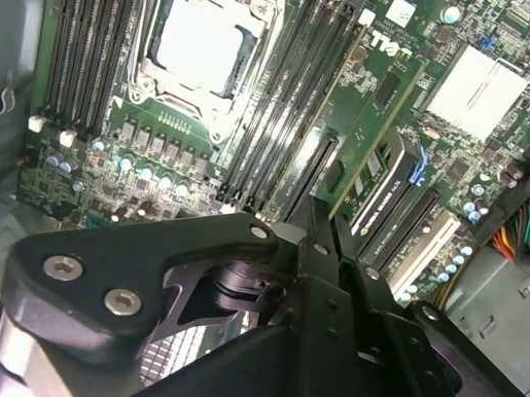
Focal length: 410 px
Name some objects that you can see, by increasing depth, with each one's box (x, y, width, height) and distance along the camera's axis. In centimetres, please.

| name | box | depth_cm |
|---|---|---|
| black PCIe slot | [87, 0, 49, 133] | 24.0 |
| black PCIe slot | [248, 22, 99, 186] | 24.7 |
| black PCIe slot | [280, 132, 59, 90] | 27.0 |
| black PCIe slot | [221, 1, 98, 191] | 27.8 |
| black PCIe slot | [357, 182, 58, 75] | 28.7 |
| black PCIe slot | [256, 31, 97, 180] | 28.9 |
| black PCIe slot | [373, 188, 66, 84] | 29.6 |

